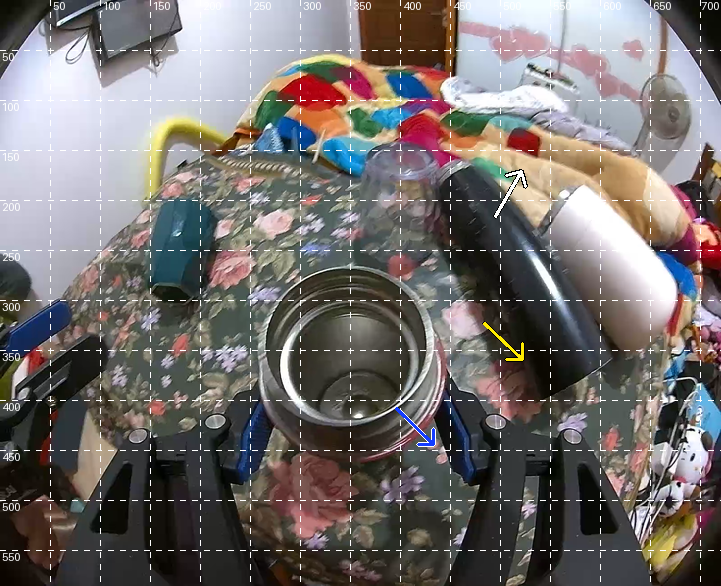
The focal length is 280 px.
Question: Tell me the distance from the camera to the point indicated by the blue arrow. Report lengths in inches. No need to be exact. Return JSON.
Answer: {"result_in": 6}

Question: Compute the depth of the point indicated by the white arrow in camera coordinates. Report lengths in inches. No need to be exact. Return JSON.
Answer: {"result_in": 17}

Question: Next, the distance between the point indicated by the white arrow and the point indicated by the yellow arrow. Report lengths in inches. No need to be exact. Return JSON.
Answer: {"result_in": 18}

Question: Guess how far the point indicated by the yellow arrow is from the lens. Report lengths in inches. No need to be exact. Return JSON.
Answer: {"result_in": 6}

